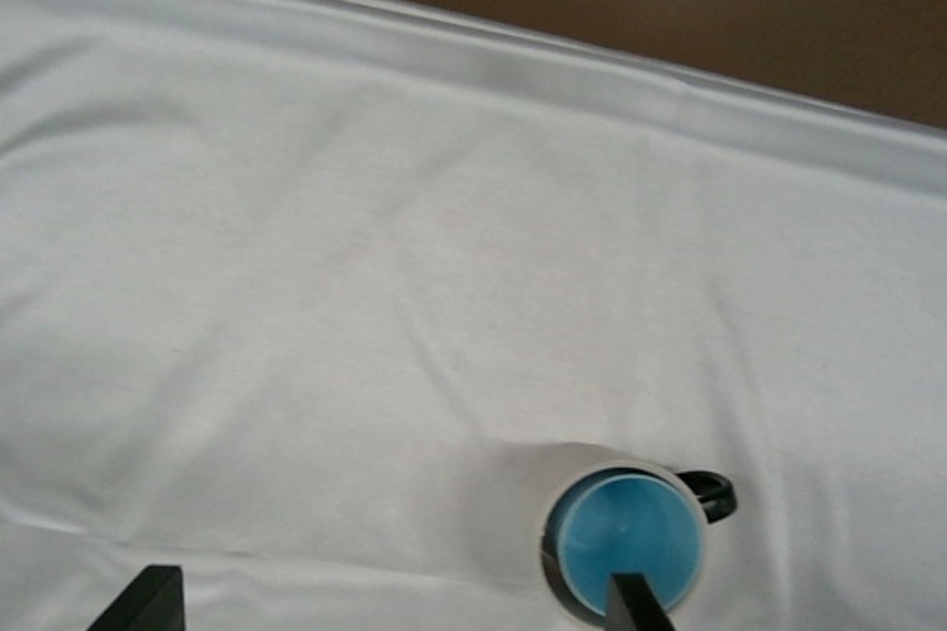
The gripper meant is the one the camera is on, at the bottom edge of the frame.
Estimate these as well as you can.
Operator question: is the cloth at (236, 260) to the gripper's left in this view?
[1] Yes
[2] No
[1]
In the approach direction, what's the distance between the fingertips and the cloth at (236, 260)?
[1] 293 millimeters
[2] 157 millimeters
[1]
